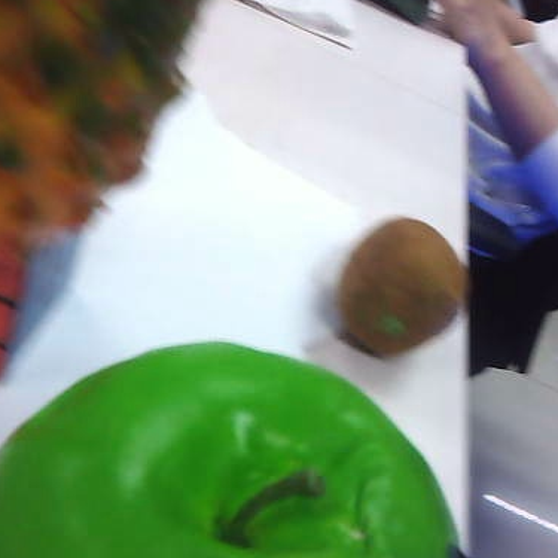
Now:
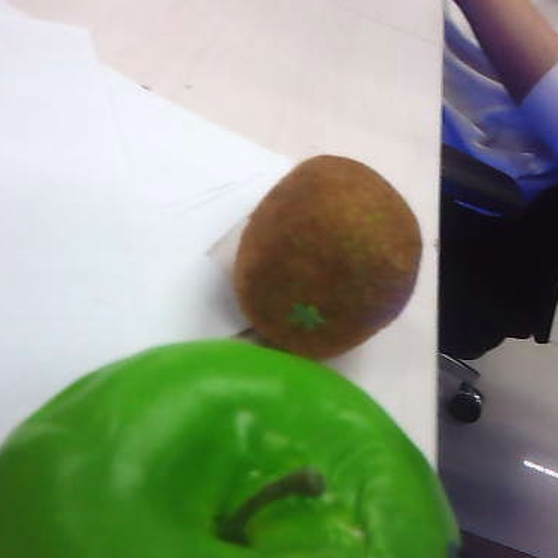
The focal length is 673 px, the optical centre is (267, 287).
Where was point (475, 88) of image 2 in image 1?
[481, 145]
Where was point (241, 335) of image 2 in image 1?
[336, 334]
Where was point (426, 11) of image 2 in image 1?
[452, 82]
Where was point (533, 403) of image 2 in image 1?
[506, 432]
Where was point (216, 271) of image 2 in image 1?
[316, 290]
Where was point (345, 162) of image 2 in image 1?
[418, 224]
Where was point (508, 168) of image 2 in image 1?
[504, 217]
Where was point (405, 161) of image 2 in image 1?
[440, 215]
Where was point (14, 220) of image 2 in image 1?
[184, 243]
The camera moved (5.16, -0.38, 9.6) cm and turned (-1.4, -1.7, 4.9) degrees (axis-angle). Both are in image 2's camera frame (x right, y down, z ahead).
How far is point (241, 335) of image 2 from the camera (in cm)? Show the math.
In image 1: (336, 334)
Lens distortion: small
With the camera's turn undone = (336, 334) rotated by (1.4, 1.7, -4.9) degrees = (359, 311)
Disparity in x = 359 - 241 = 118 px
Pixels from centre = 359 - 267 = 92 px
Depth = (focal length * move right - pixels from centre * move ahead) / disparity = (673 * 5.16 - 92 * 9.6) / 118 = (3472.68 - 883.2) / 118 = 2589.48 / 118 = 21.9 cm
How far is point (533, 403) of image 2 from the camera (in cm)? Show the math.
In image 1: (506, 432)
Lens distortion: small
With the camera's turn undone = (506, 432) rotated by (1.4, 1.7, -4.9) degrees = (538, 395)
Disparity in y = 395 - 403 = -8 px, too small to triangulate
Depth by eye ~ 141.4 cm
